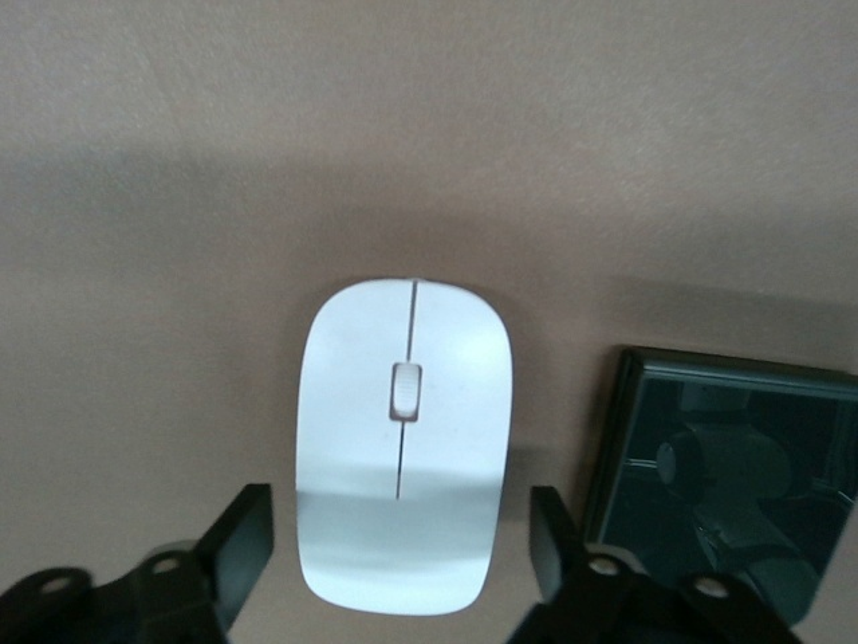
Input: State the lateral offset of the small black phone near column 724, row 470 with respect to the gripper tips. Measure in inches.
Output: Should be 3.6 inches to the right.
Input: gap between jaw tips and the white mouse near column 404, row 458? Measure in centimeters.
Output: The gap is 4.3 centimeters.
